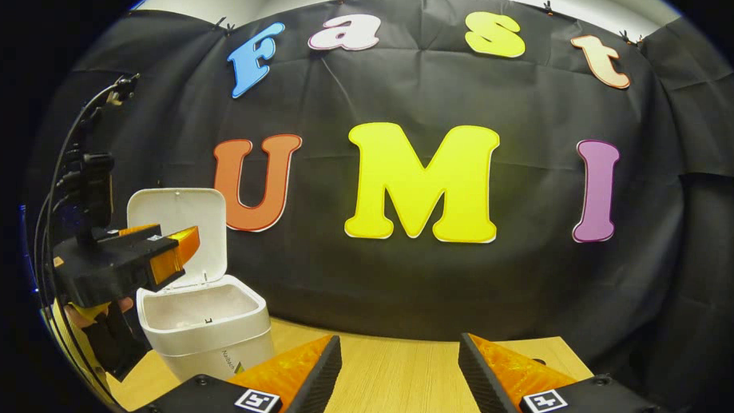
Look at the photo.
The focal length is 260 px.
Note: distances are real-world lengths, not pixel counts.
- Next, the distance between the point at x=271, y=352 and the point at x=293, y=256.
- 36.8 centimeters.
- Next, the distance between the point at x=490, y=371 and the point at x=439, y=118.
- 64.4 centimeters.
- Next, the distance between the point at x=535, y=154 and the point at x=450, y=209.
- 29.2 centimeters.
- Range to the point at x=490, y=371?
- 8.2 centimeters.
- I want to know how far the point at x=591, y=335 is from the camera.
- 50.1 centimeters.
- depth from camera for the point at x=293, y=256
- 70.0 centimeters.
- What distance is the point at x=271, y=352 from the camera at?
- 35.5 centimeters.
